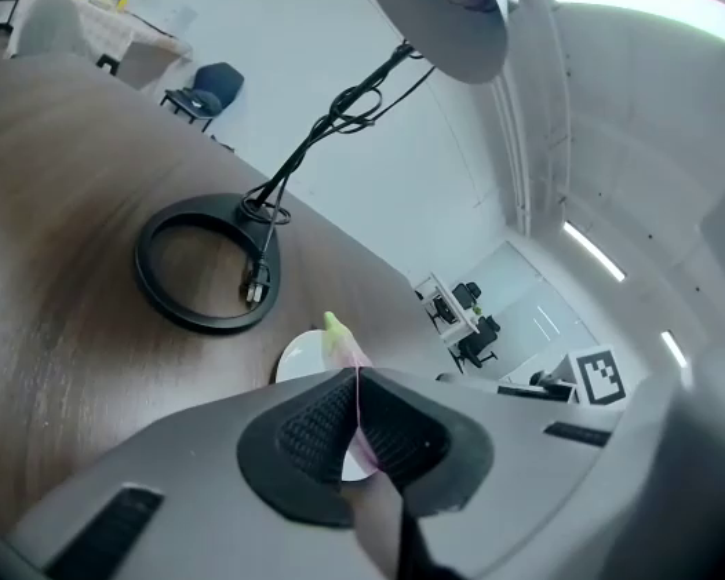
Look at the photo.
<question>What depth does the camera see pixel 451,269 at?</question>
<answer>4.29 meters</answer>
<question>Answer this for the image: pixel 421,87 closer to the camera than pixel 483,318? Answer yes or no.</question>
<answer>yes</answer>
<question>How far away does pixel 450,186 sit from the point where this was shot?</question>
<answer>2.77 meters</answer>
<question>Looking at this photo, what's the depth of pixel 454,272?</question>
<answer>4.43 meters</answer>
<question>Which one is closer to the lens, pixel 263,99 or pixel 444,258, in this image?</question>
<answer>pixel 263,99</answer>
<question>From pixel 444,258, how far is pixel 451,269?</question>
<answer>0.51 meters</answer>
